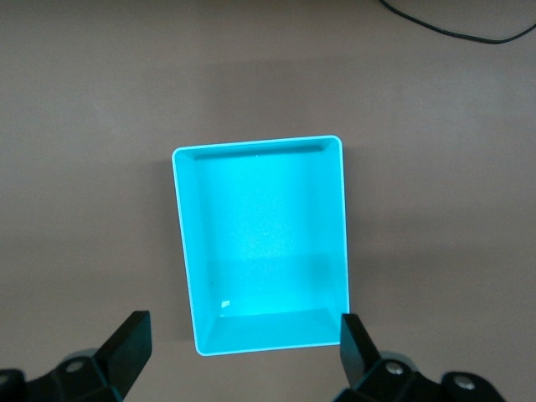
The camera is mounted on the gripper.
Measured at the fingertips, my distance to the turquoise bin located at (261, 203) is 16 inches.
